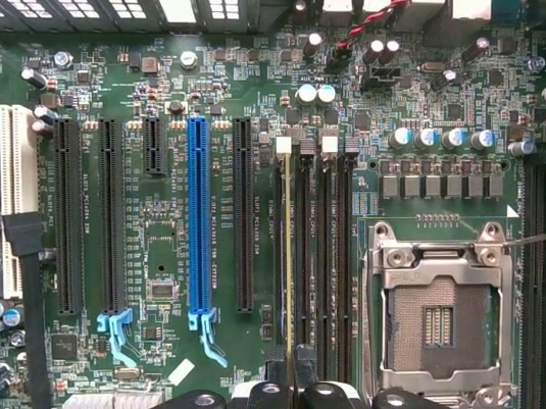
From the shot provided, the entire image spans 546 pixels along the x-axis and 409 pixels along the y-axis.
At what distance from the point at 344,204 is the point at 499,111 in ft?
0.30

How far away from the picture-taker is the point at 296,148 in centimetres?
19.0

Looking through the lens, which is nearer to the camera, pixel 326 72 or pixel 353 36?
pixel 353 36

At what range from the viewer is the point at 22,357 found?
18.6 cm

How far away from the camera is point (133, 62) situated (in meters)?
0.19

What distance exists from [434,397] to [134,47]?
22.3cm

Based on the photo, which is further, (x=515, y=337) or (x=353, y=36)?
(x=515, y=337)

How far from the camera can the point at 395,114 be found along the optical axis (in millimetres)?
199

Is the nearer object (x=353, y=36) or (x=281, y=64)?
(x=353, y=36)

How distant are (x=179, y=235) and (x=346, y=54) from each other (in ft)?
0.37

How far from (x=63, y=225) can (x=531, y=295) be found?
22.9 centimetres

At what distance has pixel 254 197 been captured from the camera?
0.19 metres

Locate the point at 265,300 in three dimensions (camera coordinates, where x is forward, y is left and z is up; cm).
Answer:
(19.3, 0.4, -4.7)

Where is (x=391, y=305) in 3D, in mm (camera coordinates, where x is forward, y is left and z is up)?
(194, -58, -49)

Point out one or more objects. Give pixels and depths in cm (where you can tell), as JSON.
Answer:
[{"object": "open processor socket", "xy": [439, 311], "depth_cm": 19.5}, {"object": "ram", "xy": [288, 249]}]

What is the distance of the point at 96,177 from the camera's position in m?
0.19

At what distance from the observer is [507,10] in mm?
200

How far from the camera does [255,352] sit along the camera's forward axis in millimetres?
193
